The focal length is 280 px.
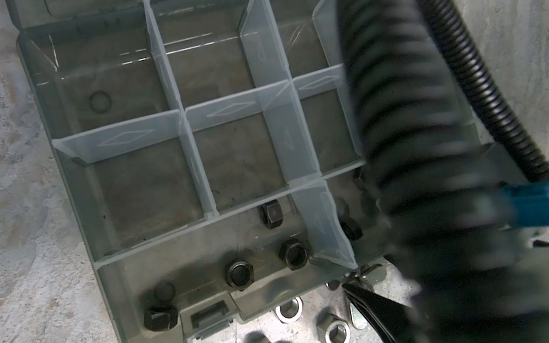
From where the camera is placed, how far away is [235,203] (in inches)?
8.81

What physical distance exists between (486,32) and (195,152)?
0.345m

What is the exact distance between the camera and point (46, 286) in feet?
0.550

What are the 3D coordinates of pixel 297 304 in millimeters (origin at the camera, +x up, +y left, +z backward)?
(-100, -17, -219)

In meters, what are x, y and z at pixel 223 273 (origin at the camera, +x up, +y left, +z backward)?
(-0.076, 0.041, -0.212)

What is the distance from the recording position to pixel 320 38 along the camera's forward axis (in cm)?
26.7

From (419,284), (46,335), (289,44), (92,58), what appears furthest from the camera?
(289,44)

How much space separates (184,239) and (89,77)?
0.132 m

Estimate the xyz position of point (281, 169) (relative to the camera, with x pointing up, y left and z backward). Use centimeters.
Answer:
(0.0, -0.3, -24.1)

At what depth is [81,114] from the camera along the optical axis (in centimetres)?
19.2

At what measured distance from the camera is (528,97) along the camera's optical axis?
0.358 m

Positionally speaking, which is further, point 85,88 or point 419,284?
point 85,88

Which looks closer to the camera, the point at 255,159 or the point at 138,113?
the point at 138,113

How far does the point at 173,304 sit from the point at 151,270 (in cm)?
3.0

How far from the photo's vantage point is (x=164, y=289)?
19.4cm

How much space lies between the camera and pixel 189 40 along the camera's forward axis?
0.228 m

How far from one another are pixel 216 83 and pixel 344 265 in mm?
164

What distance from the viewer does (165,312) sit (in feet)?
0.572

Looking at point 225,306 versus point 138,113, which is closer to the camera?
point 225,306

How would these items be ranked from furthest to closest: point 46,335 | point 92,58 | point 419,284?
point 92,58
point 46,335
point 419,284

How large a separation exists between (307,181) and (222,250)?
8.3 cm

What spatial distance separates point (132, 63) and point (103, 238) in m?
0.125

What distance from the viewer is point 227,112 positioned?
7.97 inches
